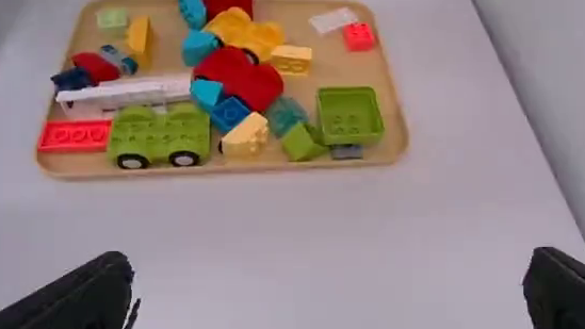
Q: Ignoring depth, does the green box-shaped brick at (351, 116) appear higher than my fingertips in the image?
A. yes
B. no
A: A
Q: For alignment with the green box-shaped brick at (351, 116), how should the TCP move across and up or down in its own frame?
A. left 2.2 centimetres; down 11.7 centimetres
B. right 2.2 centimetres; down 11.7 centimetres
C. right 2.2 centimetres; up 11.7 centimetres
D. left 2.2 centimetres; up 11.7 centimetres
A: B
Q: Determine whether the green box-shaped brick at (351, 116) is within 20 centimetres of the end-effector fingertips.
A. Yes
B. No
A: B
